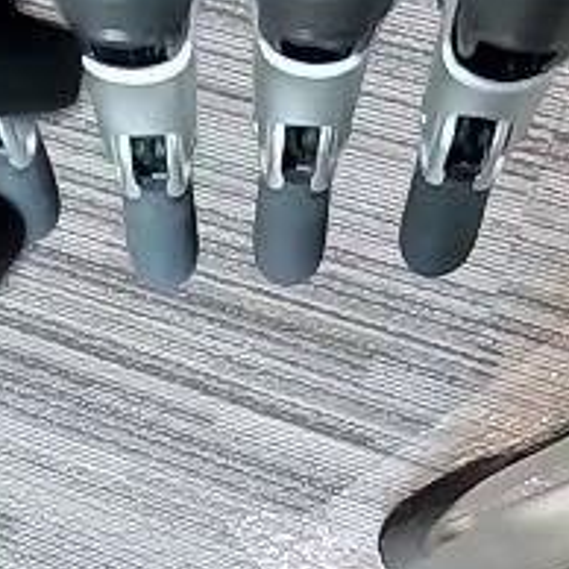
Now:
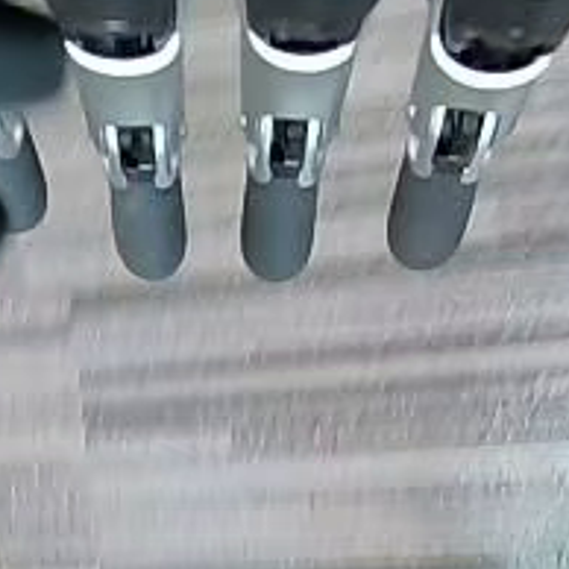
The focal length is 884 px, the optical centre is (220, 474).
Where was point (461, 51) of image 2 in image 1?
on the gripper
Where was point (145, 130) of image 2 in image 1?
on the gripper
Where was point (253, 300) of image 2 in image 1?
out of view
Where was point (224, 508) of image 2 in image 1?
out of view
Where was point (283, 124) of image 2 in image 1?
on the gripper
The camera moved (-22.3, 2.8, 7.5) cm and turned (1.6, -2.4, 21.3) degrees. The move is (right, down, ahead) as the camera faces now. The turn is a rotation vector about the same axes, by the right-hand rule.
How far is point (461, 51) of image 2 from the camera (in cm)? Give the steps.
Same point in image 1: it moves with the camera, so can't triangulate
Depth ≈ 11.6 cm
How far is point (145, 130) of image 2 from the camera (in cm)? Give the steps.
Same point in image 1: it moves with the camera, so can't triangulate
Depth ≈ 13.9 cm
